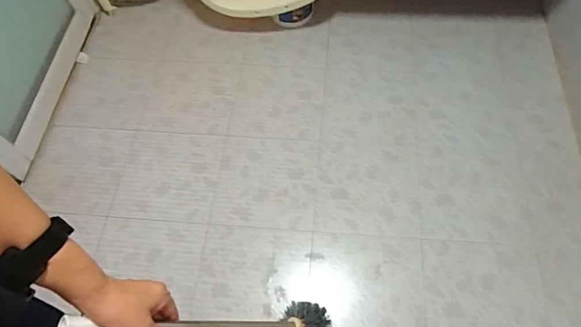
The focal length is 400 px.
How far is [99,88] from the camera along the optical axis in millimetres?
1383

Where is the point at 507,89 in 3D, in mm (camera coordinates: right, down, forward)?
(762, -258, 1371)

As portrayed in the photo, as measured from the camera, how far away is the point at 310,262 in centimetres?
106.6

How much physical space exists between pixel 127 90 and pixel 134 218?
0.462 m

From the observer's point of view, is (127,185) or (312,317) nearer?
(312,317)

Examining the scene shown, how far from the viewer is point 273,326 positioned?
2.001 feet

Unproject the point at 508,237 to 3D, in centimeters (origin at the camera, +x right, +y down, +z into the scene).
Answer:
(58.7, 19.8, 104.9)

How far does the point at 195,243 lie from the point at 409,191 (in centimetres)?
62.1

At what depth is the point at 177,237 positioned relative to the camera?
3.662 feet

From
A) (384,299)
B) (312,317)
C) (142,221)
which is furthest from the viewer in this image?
(142,221)

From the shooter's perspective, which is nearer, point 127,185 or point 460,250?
point 460,250

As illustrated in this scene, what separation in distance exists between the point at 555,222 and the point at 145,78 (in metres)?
1.320

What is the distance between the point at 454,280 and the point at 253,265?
0.525 metres

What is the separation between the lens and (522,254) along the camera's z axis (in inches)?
40.39

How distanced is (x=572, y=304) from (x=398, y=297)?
434 millimetres

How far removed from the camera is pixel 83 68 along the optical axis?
4.669 feet

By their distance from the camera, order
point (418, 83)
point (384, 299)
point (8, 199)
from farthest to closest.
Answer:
point (418, 83) → point (384, 299) → point (8, 199)

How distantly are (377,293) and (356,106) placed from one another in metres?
0.570

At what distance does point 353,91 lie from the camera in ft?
4.225

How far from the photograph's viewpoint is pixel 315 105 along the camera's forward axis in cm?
127.1

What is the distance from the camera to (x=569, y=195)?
1.064m

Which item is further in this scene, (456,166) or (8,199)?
(456,166)

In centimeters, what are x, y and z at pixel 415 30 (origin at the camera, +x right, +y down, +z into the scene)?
(43.0, -45.9, 135.7)
